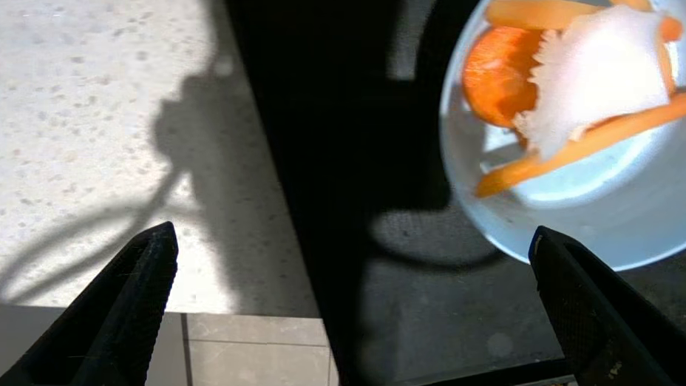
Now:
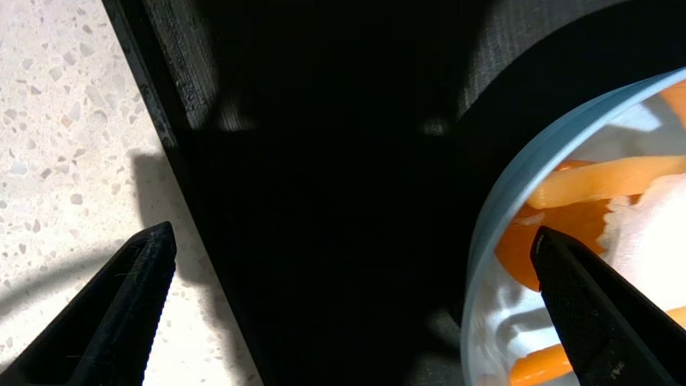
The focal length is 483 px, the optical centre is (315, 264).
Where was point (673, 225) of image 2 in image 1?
[588, 53]
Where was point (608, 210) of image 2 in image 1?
[542, 39]
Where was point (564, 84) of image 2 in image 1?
out of view
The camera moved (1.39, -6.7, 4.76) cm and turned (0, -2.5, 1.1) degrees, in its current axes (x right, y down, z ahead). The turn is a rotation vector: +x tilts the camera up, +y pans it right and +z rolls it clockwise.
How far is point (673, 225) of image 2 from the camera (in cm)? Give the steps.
Match in image 1: (588, 53)
Lens distortion: small
Corrected for the turn = (588, 53) rotated by (0, 2.5, -1.1) degrees = (612, 42)
Shift in y = 42 - 225 = -183 px
Pixels from centre = 42 - 264 = -222 px
Depth = (focal length * move down - pixels from centre * move ahead) / shift = (483 * (-6.7) - (-222) * 4.76) / (-183) = (-3236.1 - (-1056.72)) / (-183) = -2179.38 / (-183) = 11.9 cm
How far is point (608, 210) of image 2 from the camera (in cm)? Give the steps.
Match in image 1: (542, 39)
Lens distortion: small
Corrected for the turn = (542, 39) rotated by (0, 2.5, -1.1) degrees = (564, 29)
Shift in y = 29 - 210 = -181 px
Pixels from centre = 29 - 264 = -235 px
Depth = (focal length * move down - pixels from centre * move ahead) / shift = (483 * (-6.7) - (-235) * 4.76) / (-181) = (-3236.1 - (-1118.6)) / (-181) = -2117.5 / (-181) = 11.7 cm
